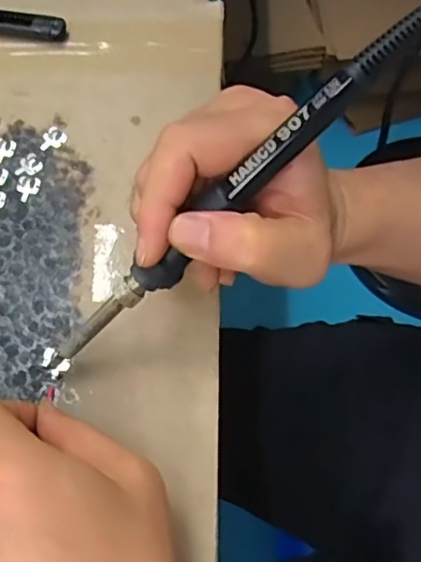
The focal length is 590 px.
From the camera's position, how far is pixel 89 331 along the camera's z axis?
263 mm

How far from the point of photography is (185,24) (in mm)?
376

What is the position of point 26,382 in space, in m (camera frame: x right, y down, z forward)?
(-0.091, 0.050, 0.280)

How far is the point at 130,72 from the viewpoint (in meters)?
0.36

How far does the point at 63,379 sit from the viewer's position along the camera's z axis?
0.926 feet

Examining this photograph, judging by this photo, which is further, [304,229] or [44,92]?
[44,92]

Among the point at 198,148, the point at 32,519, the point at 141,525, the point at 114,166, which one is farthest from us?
the point at 114,166

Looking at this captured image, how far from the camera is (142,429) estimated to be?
0.27 meters

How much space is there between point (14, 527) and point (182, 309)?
14.7 cm

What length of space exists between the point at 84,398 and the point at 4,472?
0.10 metres

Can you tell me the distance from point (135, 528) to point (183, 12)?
31.6 centimetres

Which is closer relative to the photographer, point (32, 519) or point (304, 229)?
point (32, 519)

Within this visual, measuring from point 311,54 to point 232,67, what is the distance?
0.16 m

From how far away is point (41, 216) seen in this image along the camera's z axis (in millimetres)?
318

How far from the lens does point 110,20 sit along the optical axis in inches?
14.73

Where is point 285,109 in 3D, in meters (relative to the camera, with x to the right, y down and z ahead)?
(0.029, -0.069, 0.243)

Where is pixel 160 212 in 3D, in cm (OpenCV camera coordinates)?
(-2.0, -2.7, 22.9)

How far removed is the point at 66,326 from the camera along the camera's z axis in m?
0.29

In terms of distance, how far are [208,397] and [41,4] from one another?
27.5 cm

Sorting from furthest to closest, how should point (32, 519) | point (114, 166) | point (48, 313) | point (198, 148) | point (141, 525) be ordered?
point (114, 166), point (48, 313), point (198, 148), point (141, 525), point (32, 519)

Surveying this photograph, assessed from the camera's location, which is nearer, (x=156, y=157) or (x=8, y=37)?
(x=156, y=157)

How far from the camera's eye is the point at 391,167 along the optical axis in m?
0.34

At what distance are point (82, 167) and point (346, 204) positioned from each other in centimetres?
14.6
